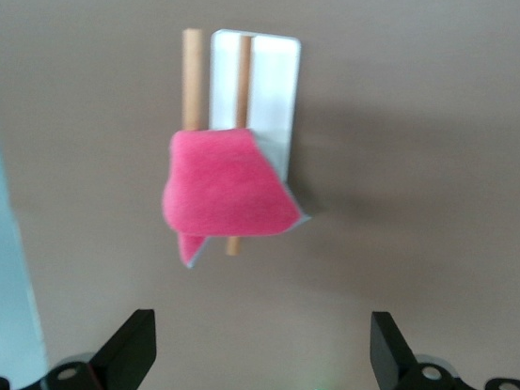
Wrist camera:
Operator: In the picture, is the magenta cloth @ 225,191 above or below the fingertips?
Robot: Above.
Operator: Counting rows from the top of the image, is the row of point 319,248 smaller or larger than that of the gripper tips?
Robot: Smaller.
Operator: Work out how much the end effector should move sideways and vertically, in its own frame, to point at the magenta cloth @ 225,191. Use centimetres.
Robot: Left by 5.4cm and up by 3.3cm.
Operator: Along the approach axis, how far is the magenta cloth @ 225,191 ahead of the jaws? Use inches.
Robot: 8.4in.
